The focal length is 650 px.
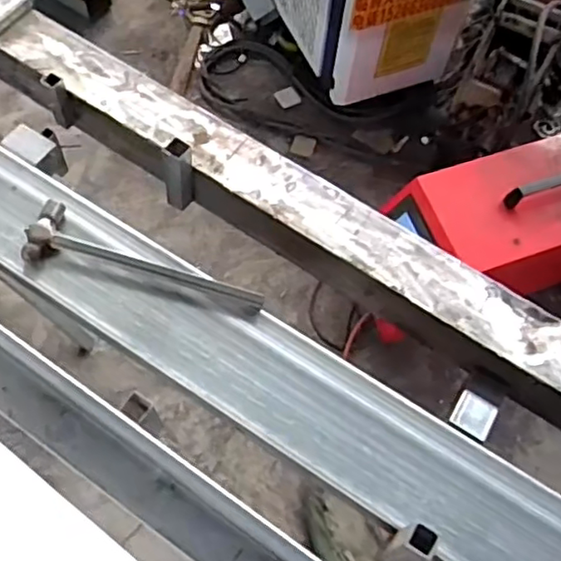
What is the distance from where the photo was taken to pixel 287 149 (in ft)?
6.072

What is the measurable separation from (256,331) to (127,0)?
158.3cm

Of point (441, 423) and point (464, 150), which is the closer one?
point (441, 423)

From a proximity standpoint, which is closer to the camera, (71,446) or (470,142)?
(71,446)

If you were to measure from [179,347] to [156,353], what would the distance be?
1.26 inches

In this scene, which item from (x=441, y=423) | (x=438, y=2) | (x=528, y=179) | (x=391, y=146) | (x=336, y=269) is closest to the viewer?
(x=441, y=423)

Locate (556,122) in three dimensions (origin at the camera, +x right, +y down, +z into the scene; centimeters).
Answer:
(82.7, -47.5, 193.3)

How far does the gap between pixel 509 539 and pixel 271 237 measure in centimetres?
51.1

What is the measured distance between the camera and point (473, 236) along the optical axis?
1.390 metres

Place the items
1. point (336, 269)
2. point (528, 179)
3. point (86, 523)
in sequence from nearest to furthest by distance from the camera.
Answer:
point (86, 523), point (336, 269), point (528, 179)

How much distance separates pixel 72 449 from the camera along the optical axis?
0.783 m

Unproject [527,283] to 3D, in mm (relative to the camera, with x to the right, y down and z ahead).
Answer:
(601, 6, 1594)

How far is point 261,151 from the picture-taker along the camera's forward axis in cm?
97.4

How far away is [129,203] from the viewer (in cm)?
174.6

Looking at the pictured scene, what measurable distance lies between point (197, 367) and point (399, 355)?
875 mm

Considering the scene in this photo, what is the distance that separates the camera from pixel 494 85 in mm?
1627

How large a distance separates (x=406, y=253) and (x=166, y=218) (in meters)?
0.956

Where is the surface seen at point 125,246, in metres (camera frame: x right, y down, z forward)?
(-0.225, -0.050, 0.937)

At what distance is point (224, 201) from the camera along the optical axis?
39.41 inches

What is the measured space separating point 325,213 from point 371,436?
12.20 inches

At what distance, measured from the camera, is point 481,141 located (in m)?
1.649

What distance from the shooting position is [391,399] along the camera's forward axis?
875 millimetres

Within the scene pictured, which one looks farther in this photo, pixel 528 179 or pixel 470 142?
pixel 470 142
